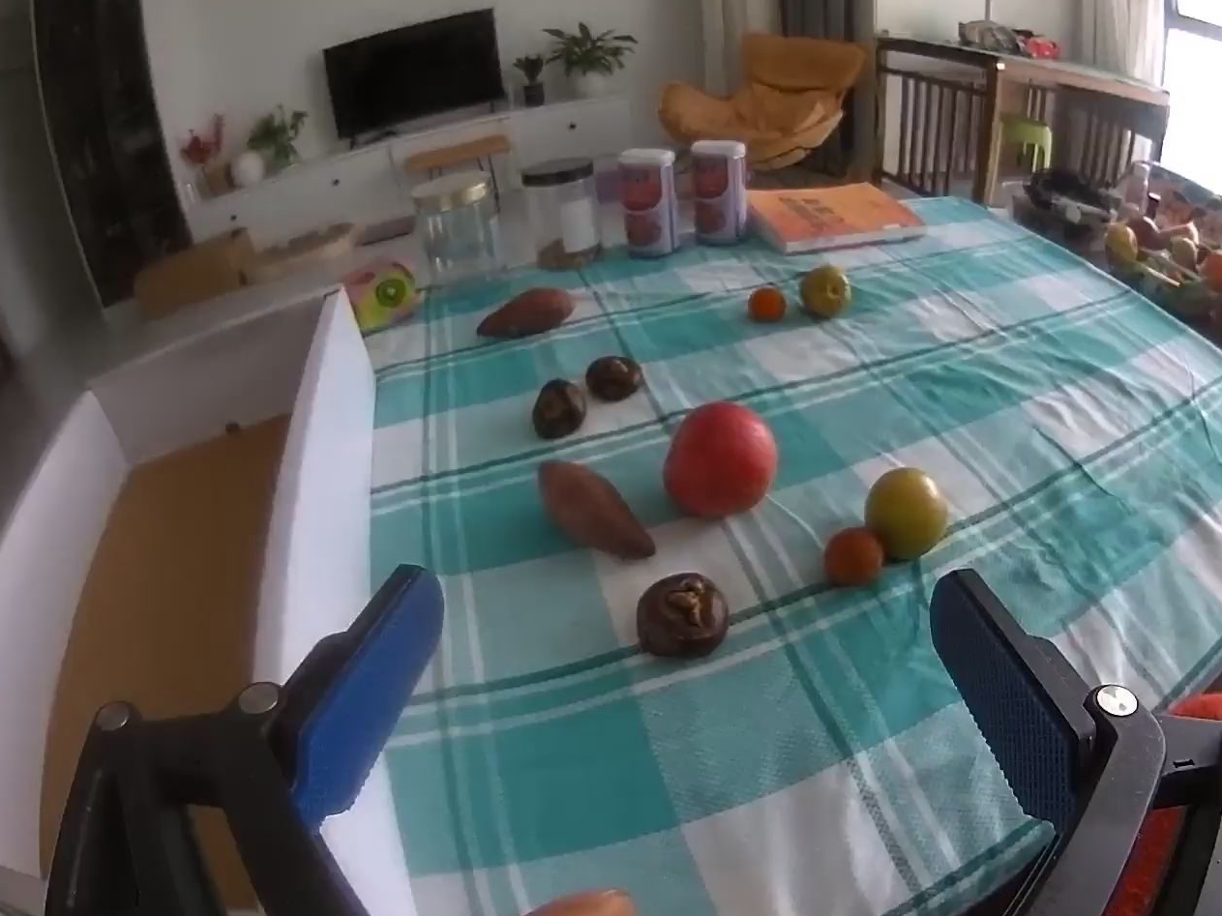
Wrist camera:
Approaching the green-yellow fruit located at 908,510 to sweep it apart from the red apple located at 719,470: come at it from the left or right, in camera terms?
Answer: left
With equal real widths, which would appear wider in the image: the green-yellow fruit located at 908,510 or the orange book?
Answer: the green-yellow fruit
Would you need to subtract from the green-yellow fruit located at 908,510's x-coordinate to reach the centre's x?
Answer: yes
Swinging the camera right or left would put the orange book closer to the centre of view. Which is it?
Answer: right
